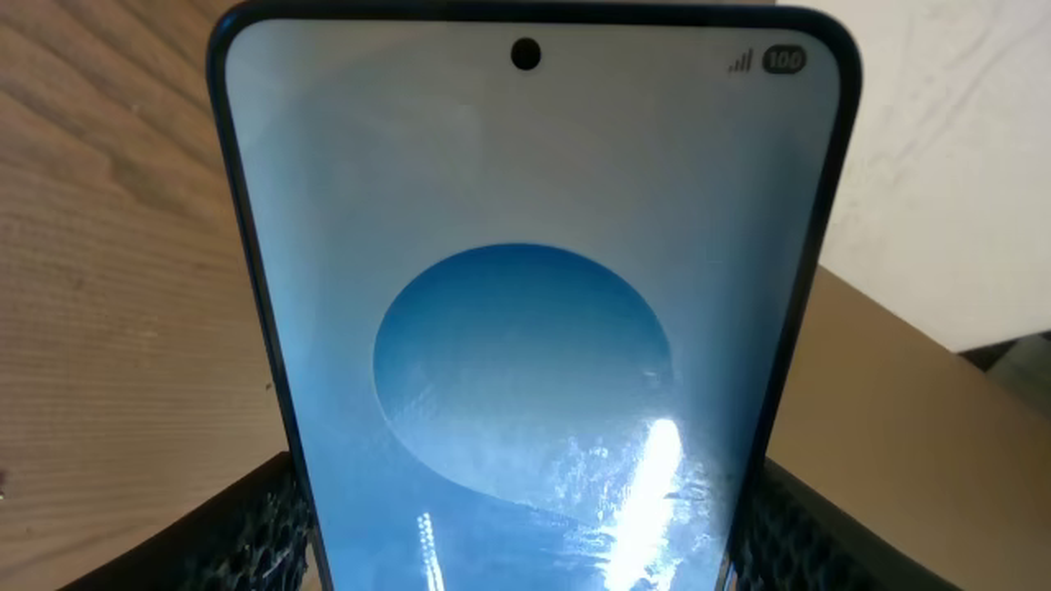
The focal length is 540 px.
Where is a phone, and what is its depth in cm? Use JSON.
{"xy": [534, 174], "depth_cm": 6.7}
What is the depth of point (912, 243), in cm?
59.8
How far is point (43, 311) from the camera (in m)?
0.179
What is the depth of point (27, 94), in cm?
14.0
